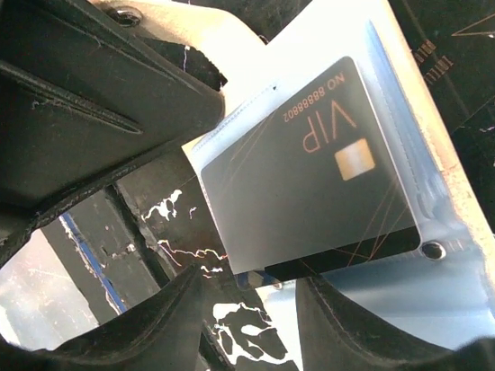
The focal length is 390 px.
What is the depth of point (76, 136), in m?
0.109
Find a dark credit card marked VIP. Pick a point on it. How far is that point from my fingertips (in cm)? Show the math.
Where the fingertips would meet: pixel (248, 269), depth ≈ 14.9 cm
Dark credit card marked VIP: pixel (310, 206), depth ≈ 12.8 cm
Forward = object depth − fingertip depth = 12.8 − 14.9 = -2.1 cm
Right of the fingertips ≈ 2.0 cm
Down from the fingertips ≈ -2.3 cm
Total distance = √(forward² + right² + down²) = √((-2.1)² + 2.0² + (-2.3)²) = 3.7 cm
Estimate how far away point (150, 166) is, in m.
0.200
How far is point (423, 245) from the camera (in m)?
0.113
